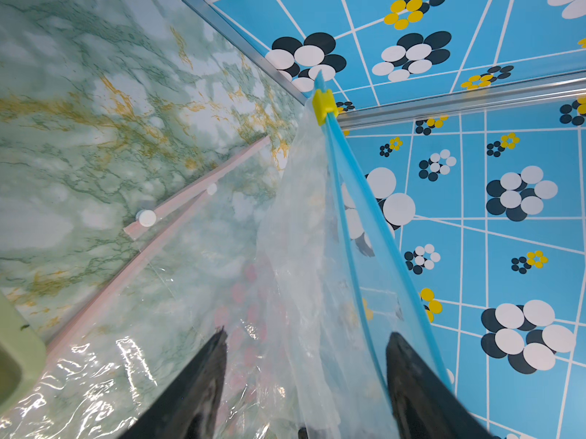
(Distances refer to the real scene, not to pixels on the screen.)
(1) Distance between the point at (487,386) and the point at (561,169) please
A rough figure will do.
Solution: 45cm
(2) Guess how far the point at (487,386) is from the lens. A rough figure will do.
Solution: 52cm
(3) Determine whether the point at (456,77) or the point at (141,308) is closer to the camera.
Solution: the point at (141,308)
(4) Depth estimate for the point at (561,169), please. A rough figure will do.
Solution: 46cm
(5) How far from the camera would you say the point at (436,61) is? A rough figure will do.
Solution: 44cm
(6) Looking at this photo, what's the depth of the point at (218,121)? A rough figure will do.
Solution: 34cm
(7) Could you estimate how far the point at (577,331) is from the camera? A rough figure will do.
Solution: 45cm
